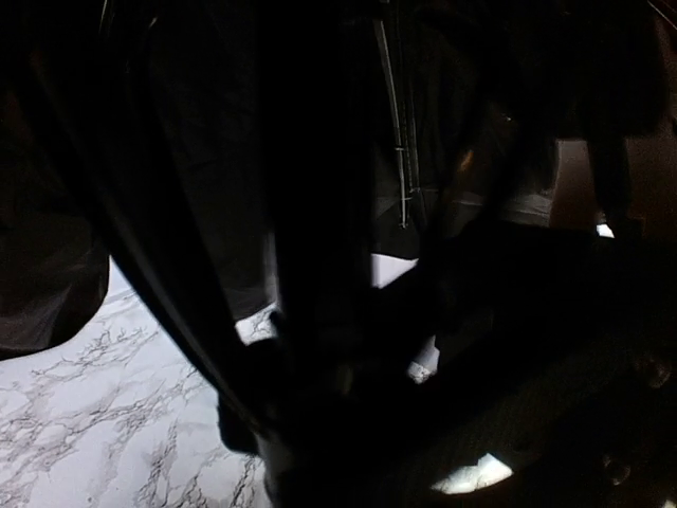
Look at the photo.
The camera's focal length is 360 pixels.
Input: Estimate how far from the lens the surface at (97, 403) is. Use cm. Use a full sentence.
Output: From the viewpoint of this photo, the surface at (97, 403) is 35.0 centimeters away.
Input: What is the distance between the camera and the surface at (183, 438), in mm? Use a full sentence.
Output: The camera is separated from the surface at (183, 438) by 359 millimeters.
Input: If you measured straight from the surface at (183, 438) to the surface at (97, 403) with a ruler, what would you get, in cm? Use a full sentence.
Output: A straight line from the surface at (183, 438) to the surface at (97, 403) would be 12.3 centimeters long.
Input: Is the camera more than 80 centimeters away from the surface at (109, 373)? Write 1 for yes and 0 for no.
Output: 0
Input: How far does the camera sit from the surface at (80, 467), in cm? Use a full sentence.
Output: The distance between the lens and the surface at (80, 467) is 26.6 centimeters.
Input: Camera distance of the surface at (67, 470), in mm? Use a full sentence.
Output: The depth of the surface at (67, 470) is 255 millimeters.
